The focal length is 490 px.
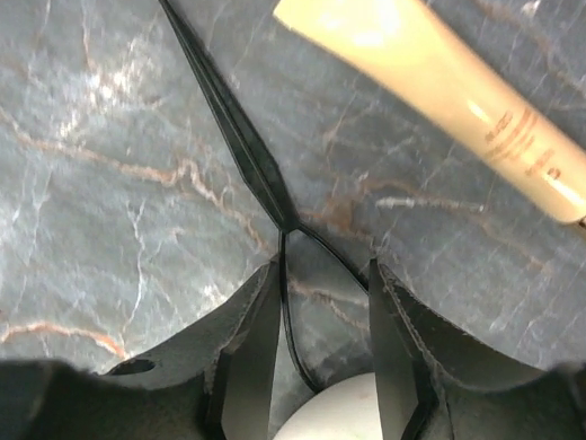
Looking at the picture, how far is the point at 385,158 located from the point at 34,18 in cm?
10.2

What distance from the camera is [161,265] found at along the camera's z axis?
15.6cm

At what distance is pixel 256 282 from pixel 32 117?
81 mm

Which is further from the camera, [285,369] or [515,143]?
[285,369]

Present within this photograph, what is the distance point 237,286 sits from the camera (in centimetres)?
15.6

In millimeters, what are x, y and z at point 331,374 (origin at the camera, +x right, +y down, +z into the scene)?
(14, 52, 165)

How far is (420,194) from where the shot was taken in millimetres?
143

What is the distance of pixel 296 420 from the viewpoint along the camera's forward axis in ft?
0.52

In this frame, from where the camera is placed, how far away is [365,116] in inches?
5.38

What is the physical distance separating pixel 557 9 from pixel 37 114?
0.479 ft

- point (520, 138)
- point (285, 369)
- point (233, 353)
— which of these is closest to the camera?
point (233, 353)

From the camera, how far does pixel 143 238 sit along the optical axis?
15.3 cm

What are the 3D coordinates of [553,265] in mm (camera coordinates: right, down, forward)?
(82, 14, 147)

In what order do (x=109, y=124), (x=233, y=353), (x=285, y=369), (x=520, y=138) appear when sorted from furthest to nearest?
(x=285, y=369)
(x=109, y=124)
(x=520, y=138)
(x=233, y=353)

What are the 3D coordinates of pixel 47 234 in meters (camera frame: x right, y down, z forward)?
(-0.075, 0.004, 0.155)

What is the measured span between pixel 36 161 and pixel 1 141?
1.1 cm

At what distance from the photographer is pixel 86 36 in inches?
5.31

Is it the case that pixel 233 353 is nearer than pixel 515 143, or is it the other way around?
pixel 233 353

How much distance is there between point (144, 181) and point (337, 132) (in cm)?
5.8

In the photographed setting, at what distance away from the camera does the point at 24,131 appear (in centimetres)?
14.5

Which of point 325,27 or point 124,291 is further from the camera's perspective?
point 124,291

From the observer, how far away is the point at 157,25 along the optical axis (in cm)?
13.3

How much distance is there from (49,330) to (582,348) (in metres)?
0.18
